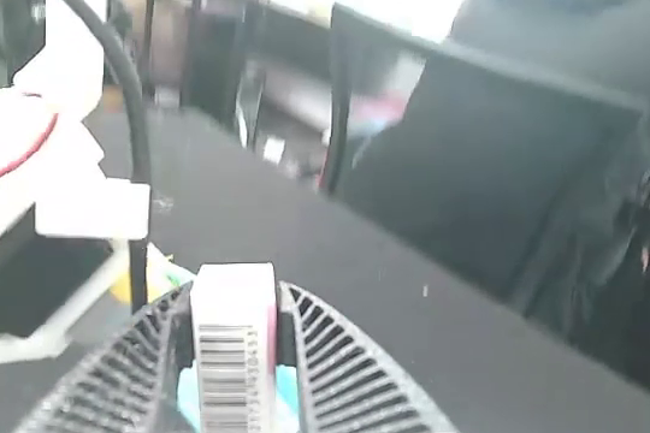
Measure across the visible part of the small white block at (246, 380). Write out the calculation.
Actual size: about 1.7 cm
Opposite edges: (198, 380), (275, 380)
Size in the image = 275 - 198 = 77 px
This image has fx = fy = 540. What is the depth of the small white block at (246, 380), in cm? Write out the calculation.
Depth = focal length * actual size / size in the image = 540 * 1.7 / 77 = 11.9 cm
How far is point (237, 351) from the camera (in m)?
0.117
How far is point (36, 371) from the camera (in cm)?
34.3
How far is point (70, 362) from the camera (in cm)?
35.2
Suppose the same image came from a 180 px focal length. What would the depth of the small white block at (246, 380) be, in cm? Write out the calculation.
Depth = focal length * actual size / size in the image = 180 * 1.7 / 77 = 4.0 cm
